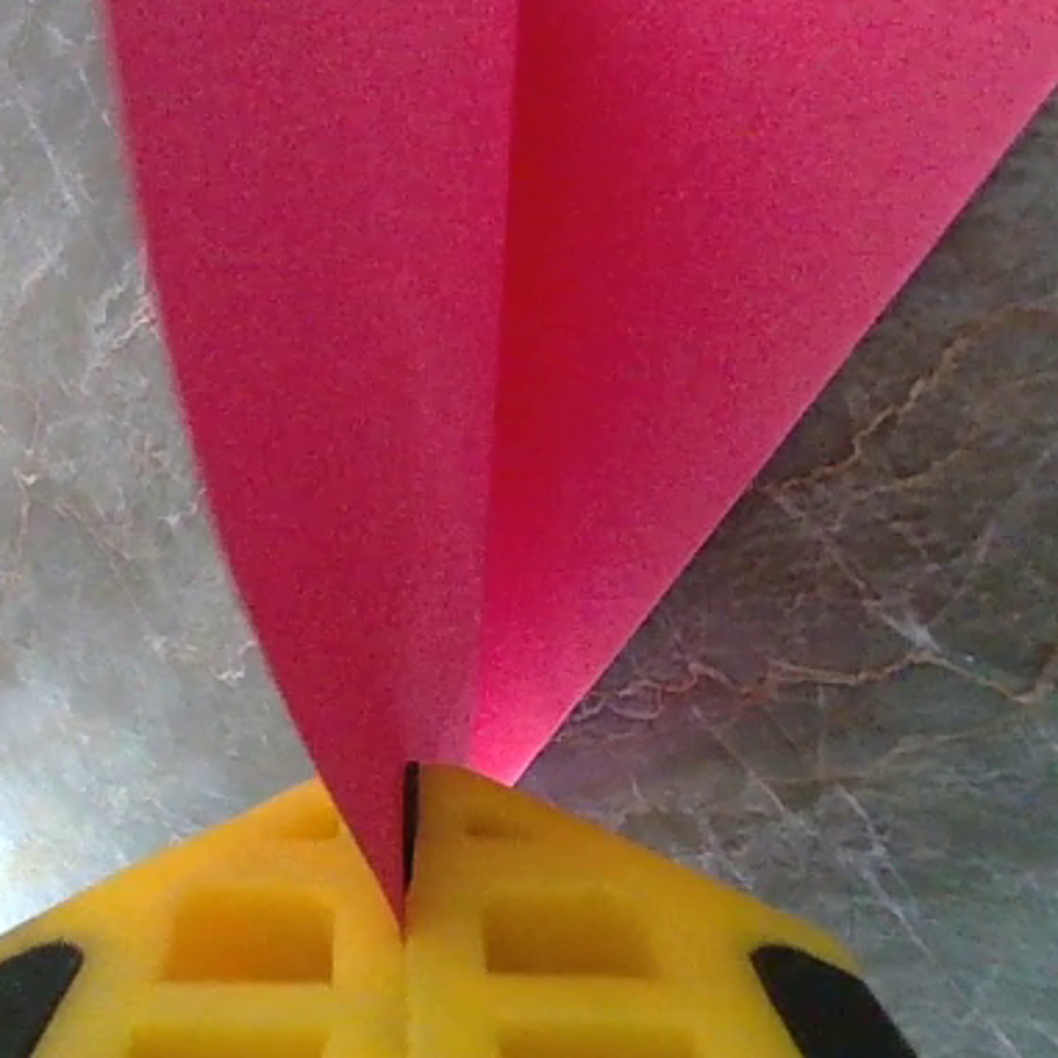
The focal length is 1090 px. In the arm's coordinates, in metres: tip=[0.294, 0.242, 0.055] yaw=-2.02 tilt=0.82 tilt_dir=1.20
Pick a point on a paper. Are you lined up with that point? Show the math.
Paper: pixel (529, 201)
Going straight down, the gripper lands at: (676, 627)
Offset right in the picture ~ -0.015 m
Offset up in the picture ~ 0.046 m
Picture right, in the arm's axes = (cos(yaw), sin(yaw)) = (cos(-2.02), sin(-2.02)) = (-0.434, -0.901)
Picture up, in the arm's axes = (-sin(yaw), cos(yaw)) = (0.901, -0.434)
Move = offset right * picture right + offset up * picture up = -0.015 * (-0.434, -0.901) + 0.046 * (0.901, -0.434) = (0.048, -0.006) m
Target = tip + move = (0.294, 0.242) + (0.048, -0.006) = (0.342, 0.236) m
Length of the move = sqrt(0.048**2 + (-0.006)**2) = 0.048 m
Lined up (within 0.02 m)? 0.048 >= 0.02, so no
